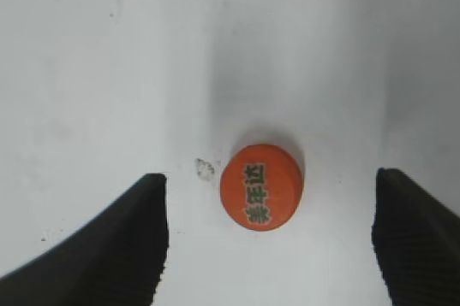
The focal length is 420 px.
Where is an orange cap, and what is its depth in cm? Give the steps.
Position in the image: (261, 180)
Edge pixels: (232, 217), (291, 158)
Size in the image = sqrt((291 - 232)^2 + (217 - 158)^2) = 83 px
True size ≈ 2.9 cm
Distance = focal length * true size / size in the image = 420 * 2.9 / 83 = 14.7 cm
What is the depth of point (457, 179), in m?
0.142
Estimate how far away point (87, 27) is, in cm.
15.7
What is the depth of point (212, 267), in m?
0.166
